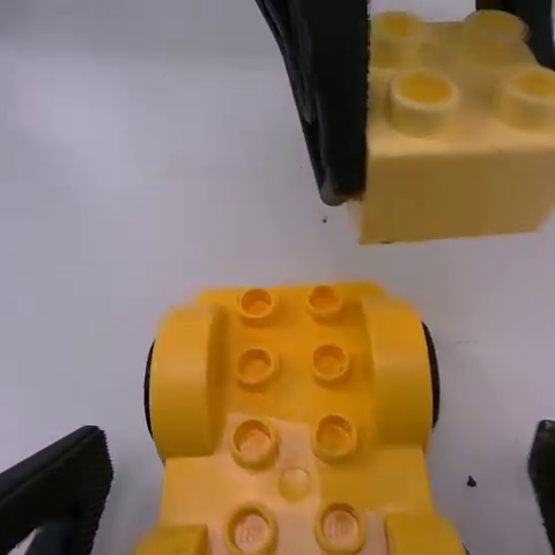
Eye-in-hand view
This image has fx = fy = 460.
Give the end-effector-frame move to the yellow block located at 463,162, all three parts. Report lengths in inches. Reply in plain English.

In the tool frame, the yellow block located at 463,162 is offset from the fingertips by 0.8 inches to the right, 2.4 inches up and 0.2 inches back.

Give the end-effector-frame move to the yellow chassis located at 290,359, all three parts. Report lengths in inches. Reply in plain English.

In the tool frame, the yellow chassis located at 290,359 is offset from the fingertips by 0.2 inches to the left, 0.5 inches up and 0.5 inches forward.

